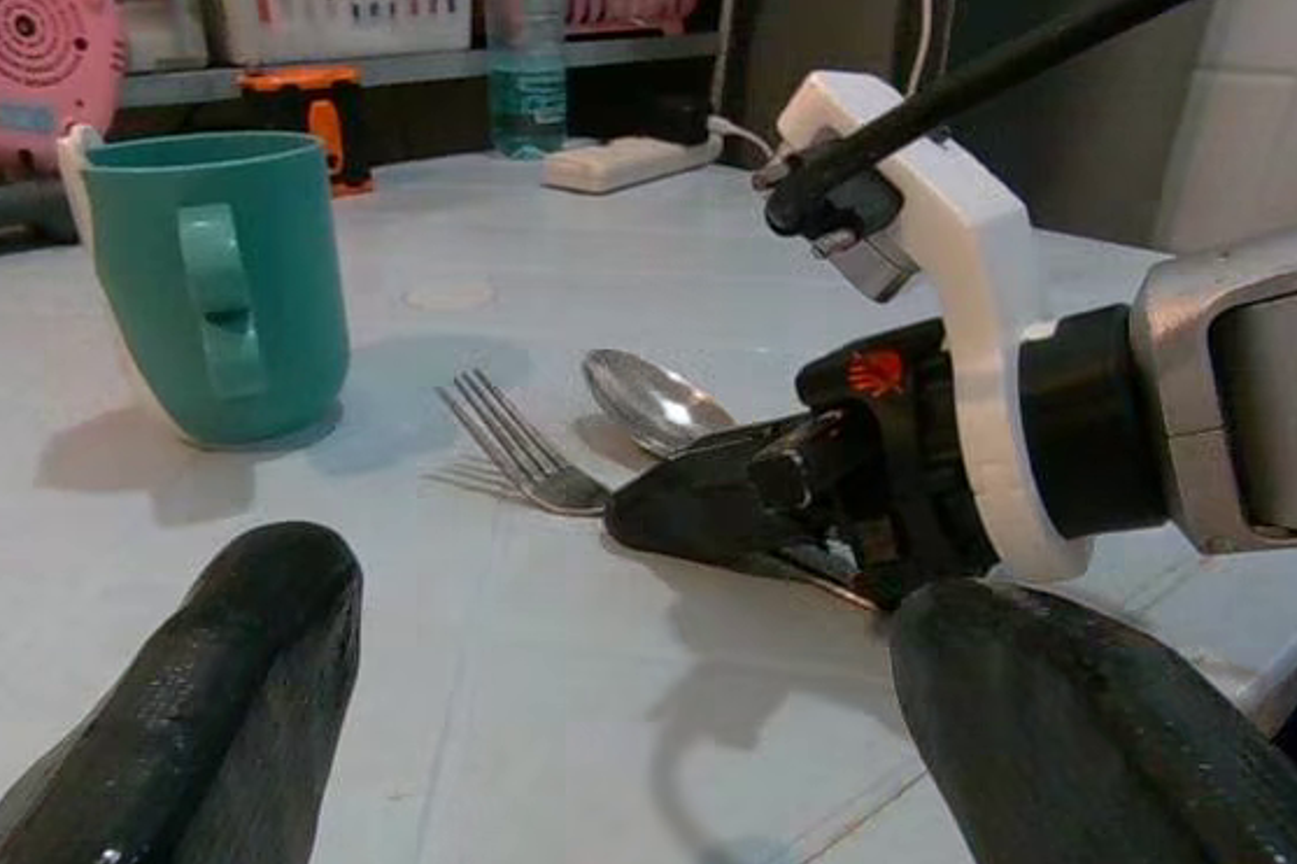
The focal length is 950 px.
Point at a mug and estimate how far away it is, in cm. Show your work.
Location: (206, 231)
Endpoints: (106, 292), (335, 264)
Span in the image = sqrt((335 - 106)**2 + (292 - 264)**2) = 231 px
True span ~ 7.2 cm
Depth = focal length * true span / span in the image = 950 * 7.2 / 231 = 29.6 cm
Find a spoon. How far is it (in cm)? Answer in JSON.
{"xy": [662, 408], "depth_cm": 31.9}
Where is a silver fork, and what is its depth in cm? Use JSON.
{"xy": [522, 452], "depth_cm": 32.7}
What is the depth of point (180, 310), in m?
0.29
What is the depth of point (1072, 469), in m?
0.19
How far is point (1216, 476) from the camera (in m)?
0.17
